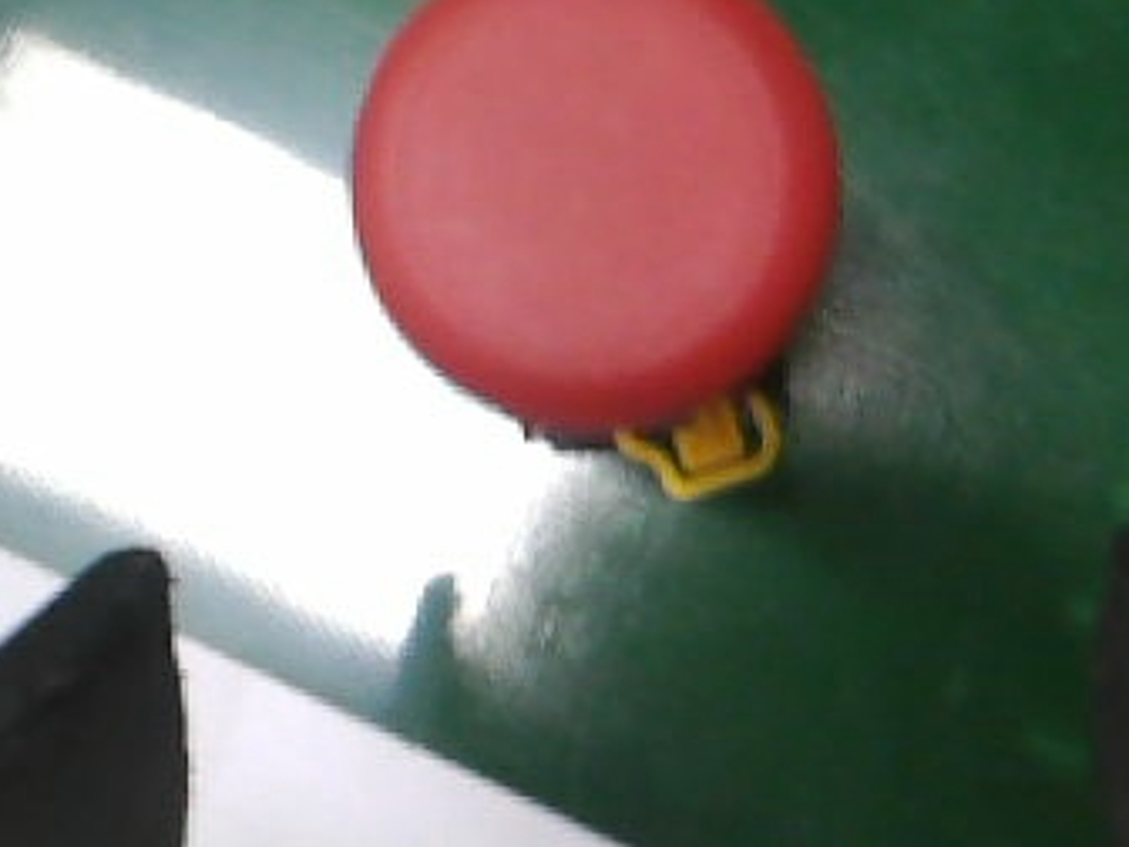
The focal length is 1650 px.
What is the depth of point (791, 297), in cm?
12.8
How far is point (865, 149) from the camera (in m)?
0.201
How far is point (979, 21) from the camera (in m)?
0.202
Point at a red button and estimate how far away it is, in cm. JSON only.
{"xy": [596, 152], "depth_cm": 12.9}
